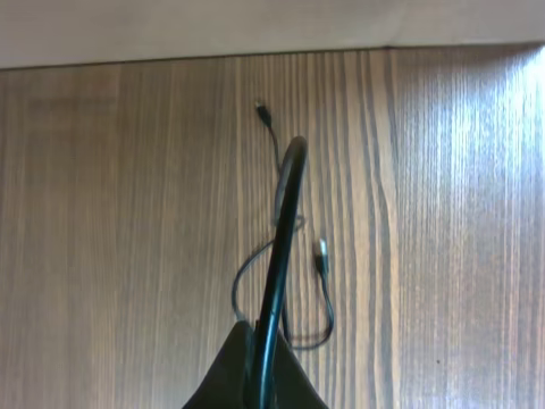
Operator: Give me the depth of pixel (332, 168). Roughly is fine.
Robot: 347 mm
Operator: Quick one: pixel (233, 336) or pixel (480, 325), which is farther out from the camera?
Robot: Pixel (480, 325)
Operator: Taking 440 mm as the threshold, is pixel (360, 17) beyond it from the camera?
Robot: No
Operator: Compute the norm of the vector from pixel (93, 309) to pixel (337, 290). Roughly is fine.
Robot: 240 mm
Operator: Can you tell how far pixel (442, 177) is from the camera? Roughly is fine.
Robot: 340 mm
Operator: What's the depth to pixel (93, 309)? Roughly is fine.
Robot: 358 mm
